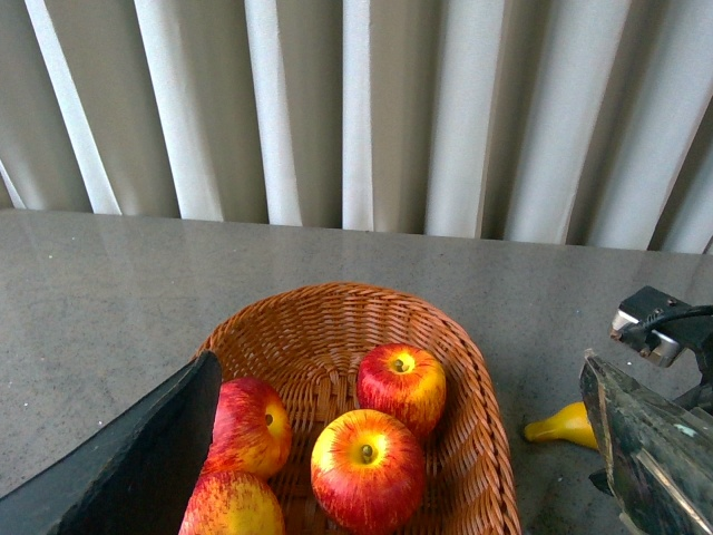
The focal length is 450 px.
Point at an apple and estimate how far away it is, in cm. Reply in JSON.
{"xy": [368, 463], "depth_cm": 26.7}
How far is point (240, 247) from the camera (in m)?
0.653
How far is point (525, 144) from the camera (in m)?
0.621
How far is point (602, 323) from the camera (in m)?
0.504
